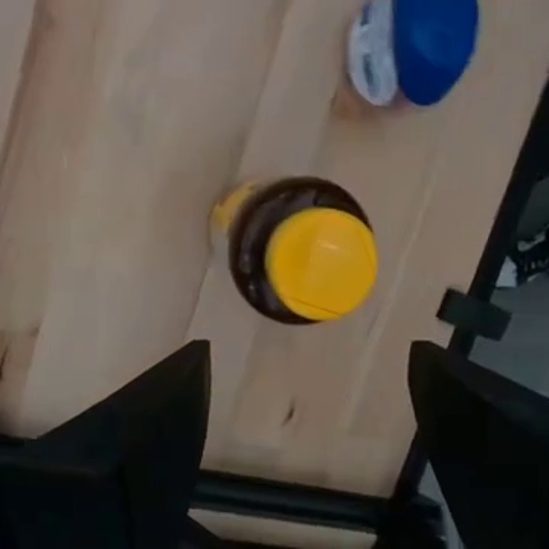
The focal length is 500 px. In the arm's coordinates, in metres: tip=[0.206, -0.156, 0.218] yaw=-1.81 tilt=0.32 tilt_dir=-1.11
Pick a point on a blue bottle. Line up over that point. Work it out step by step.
Blue bottle: at (414, 48)
Where the gripper would land: (202, 260)
Gap right in the image ≈ 0.096 m
Gap up in the image ≈ 0.114 m
Image right, in the arm's axes = (cos(yaw), sin(yaw)) = (cos(-1.81), sin(-1.81)) = (-0.237, -0.972)
Image up, in the arm's axes = (-sin(yaw), cos(yaw)) = (0.972, -0.237)
Move = gap right * image right + gap up * image up = 0.096 * (-0.237, -0.972) + 0.114 * (0.972, -0.237) = (0.088, -0.120) m
Target = tip + move = (0.206, -0.156) + (0.088, -0.120) = (0.294, -0.276) m
Distance to move = sqrt(0.088^2 + (-0.120)^2) = 0.149 m
Lined up to begin with (within 0.02 m)? 0.149 >= 0.02, so no
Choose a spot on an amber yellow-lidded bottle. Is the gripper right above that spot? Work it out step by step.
Amber yellow-lidded bottle: at (299, 266)
Where the gripper would land: (202, 260)
Gap right in the image ≈ 0.024 m
Gap up in the image ≈ 0.011 m
Image right, in the arm's axes = (cos(yaw), sin(yaw)) = (cos(-1.81), sin(-1.81)) = (-0.237, -0.972)
Image up, in the arm's axes = (-sin(yaw), cos(yaw)) = (0.972, -0.237)
Move = gap right * image right + gap up * image up = 0.024 * (-0.237, -0.972) + 0.011 * (0.972, -0.237) = (0.005, -0.026) m
Target = tip + move = (0.206, -0.156) + (0.005, -0.026) = (0.211, -0.182) m
Distance to move = sqrt(0.005^2 + (-0.026)^2) = 0.026 m
Lined up (within 0.02 m)? 0.026 >= 0.02, so no
